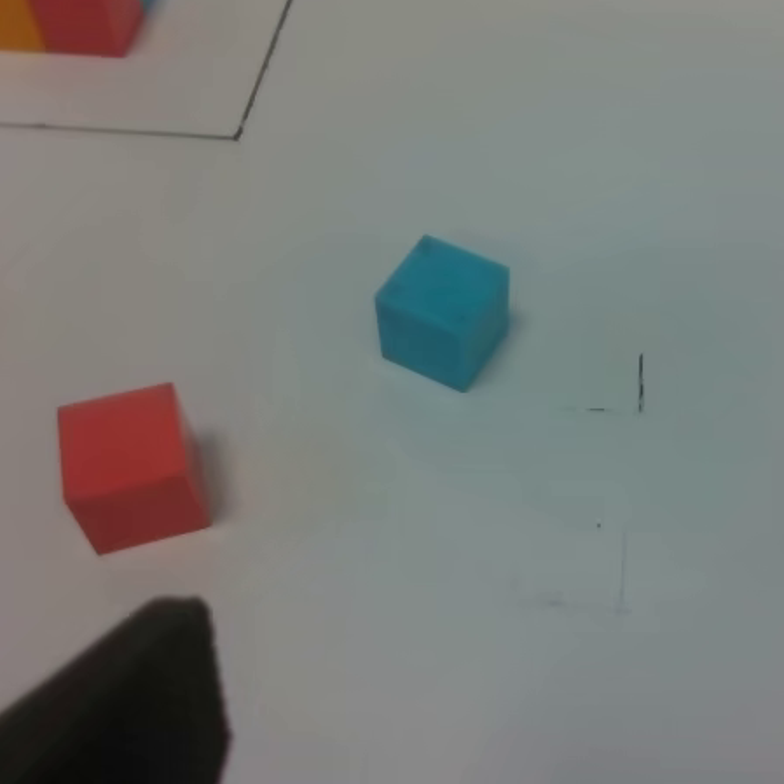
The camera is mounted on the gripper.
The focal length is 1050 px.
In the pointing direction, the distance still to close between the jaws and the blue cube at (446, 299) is 11.8 inches.
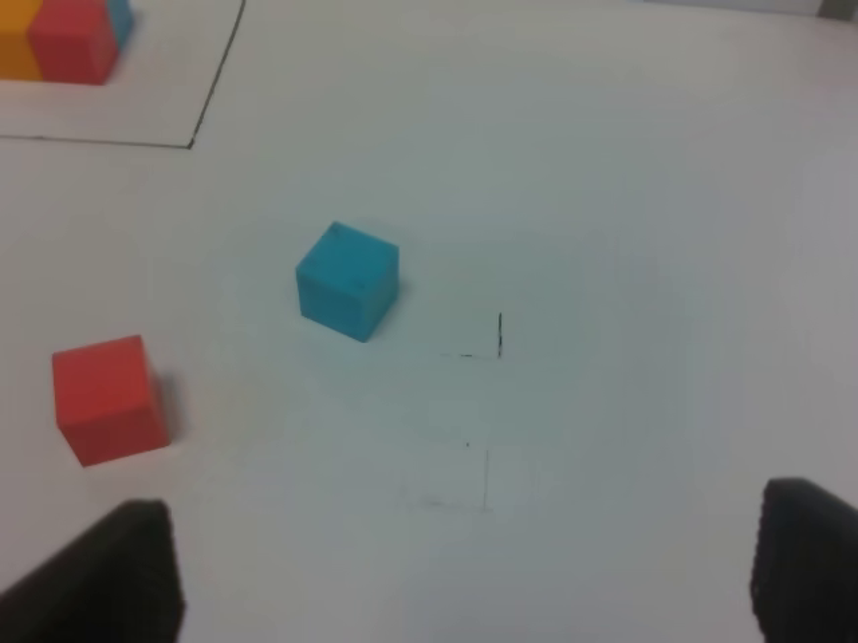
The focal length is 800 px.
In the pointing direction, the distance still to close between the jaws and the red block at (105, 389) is 9.1 inches.
